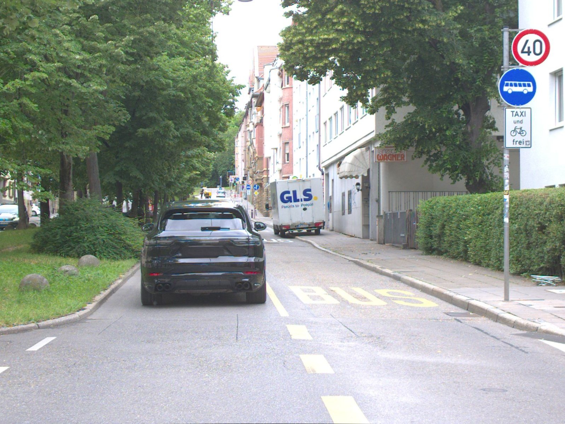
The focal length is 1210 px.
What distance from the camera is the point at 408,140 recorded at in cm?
3976

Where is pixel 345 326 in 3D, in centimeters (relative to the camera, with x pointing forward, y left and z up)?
(1612, -83, -151)

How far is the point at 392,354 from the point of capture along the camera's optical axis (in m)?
13.0

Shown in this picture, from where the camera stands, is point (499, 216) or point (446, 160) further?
point (446, 160)

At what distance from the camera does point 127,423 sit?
27.7 ft

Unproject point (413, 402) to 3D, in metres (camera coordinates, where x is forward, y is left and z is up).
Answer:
(9.53, -1.03, -1.49)

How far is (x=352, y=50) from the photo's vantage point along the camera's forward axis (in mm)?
36823

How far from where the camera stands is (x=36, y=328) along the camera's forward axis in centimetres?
1539

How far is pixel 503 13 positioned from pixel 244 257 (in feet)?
78.5

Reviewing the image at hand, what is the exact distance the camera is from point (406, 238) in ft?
146

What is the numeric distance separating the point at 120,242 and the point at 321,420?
21.8 metres

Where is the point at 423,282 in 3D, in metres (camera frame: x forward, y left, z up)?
(24.61, -2.86, -1.42)

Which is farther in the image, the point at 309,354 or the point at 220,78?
the point at 220,78

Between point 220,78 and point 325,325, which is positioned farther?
point 220,78

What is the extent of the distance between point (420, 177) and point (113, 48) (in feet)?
76.3

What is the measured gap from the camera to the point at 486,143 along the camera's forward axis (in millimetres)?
39430

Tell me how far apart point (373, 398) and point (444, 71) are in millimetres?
37783

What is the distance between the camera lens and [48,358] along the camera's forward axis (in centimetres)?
1238

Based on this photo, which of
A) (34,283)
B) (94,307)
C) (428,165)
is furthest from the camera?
(428,165)

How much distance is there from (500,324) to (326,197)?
40638 millimetres

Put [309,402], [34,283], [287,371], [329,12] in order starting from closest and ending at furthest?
[309,402]
[287,371]
[34,283]
[329,12]

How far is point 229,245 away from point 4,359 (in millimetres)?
6170

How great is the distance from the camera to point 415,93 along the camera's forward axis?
3956 cm
